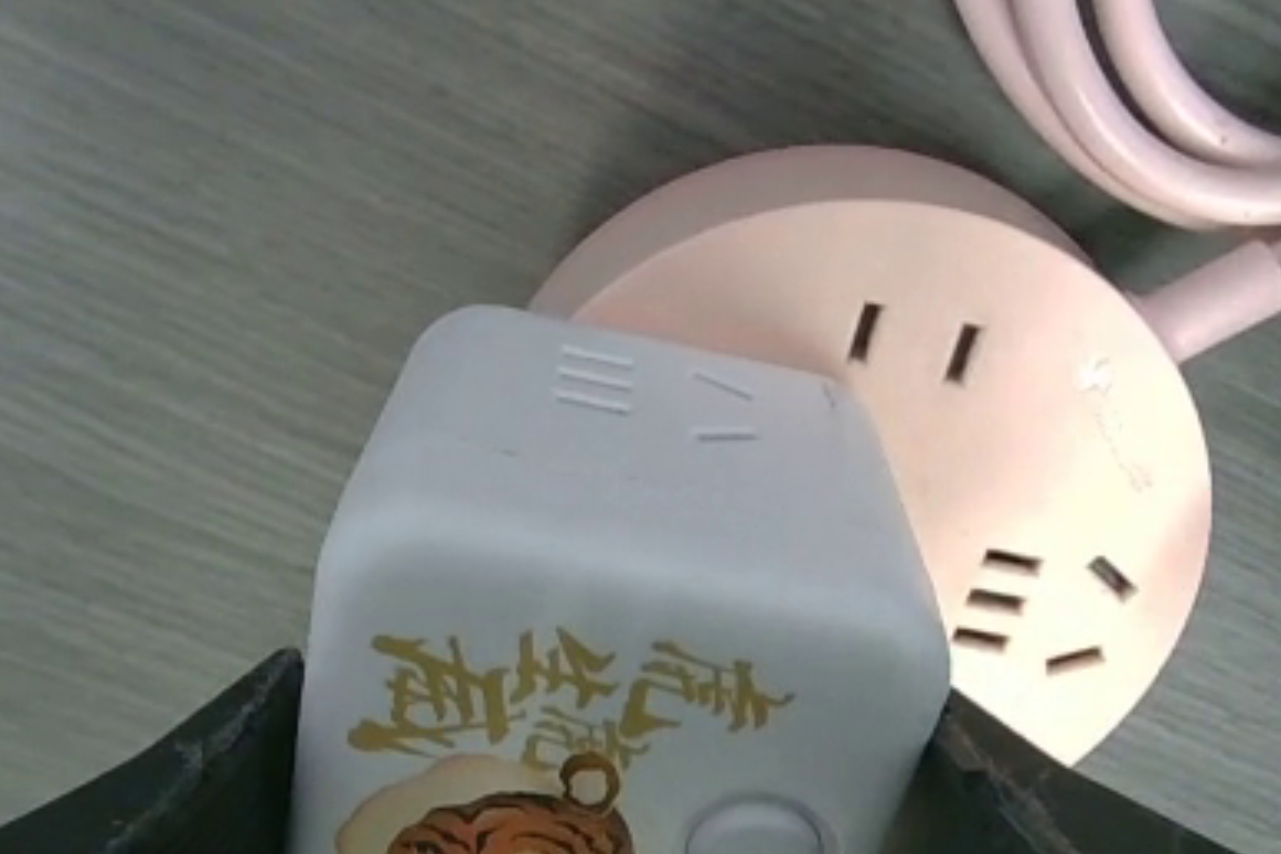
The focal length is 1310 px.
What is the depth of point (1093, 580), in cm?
17.8
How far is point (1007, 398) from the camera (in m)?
0.168
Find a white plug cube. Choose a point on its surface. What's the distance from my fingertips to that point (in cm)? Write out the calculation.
Where the fingertips would meet: at (602, 683), depth ≈ 14.9 cm
White plug cube: at (623, 647), depth ≈ 11.3 cm
Ahead = object depth - fingertip depth = 11.3 - 14.9 = -3.6 cm
Right of the fingertips ≈ 0.3 cm
Down from the fingertips ≈ -0.8 cm
Straight-line distance = √(ahead² + right² + down²) = √((-3.6)² + 0.3² + (-0.8)²) = 3.7 cm
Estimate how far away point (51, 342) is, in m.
0.206
